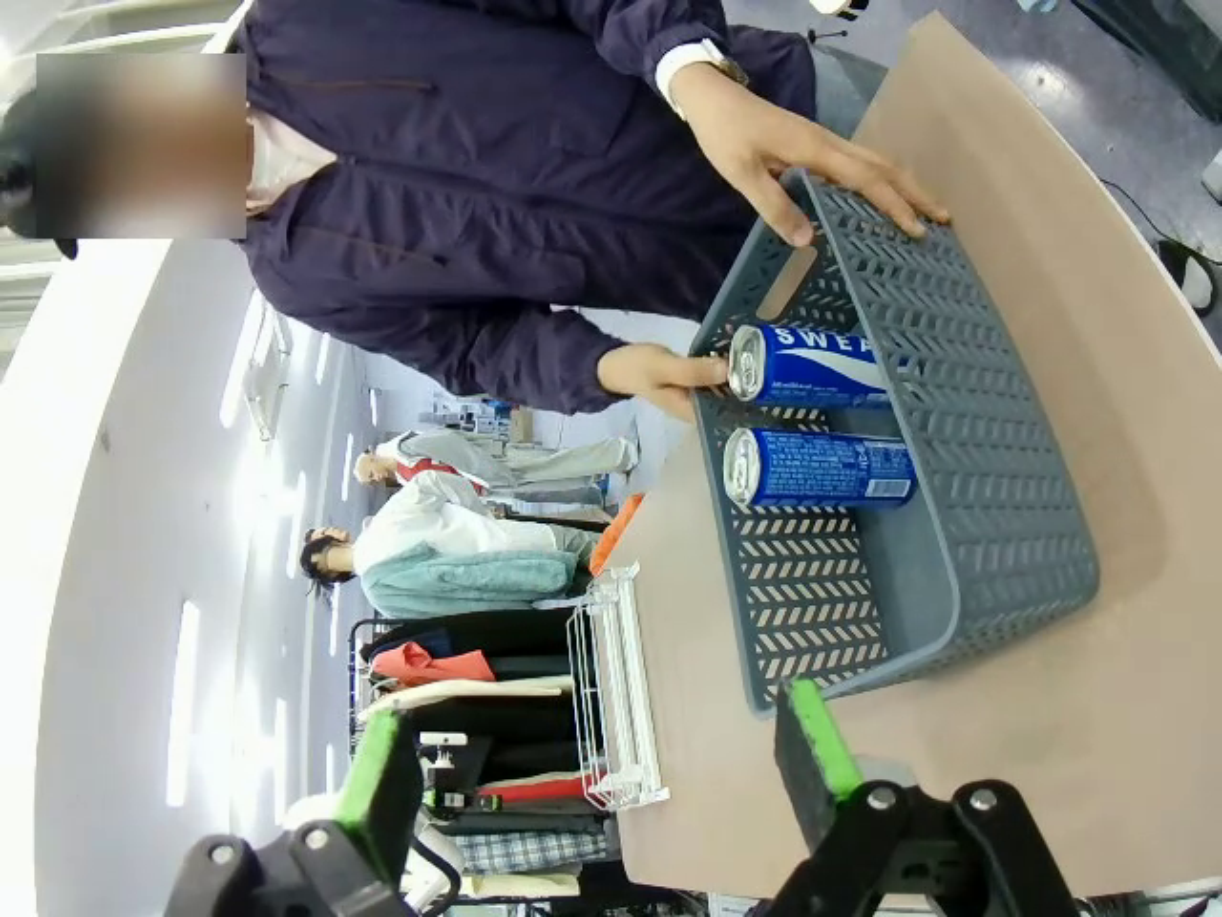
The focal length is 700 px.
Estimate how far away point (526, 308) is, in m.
0.763
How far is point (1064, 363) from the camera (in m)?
0.369
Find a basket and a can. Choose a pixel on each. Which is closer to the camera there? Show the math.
Basket: at (854, 600), depth: about 53.4 cm
Can: at (770, 467), depth: about 48.2 cm
Comparison: 48.2 < 53.4
Closer to the camera: can
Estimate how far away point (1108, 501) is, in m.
0.332
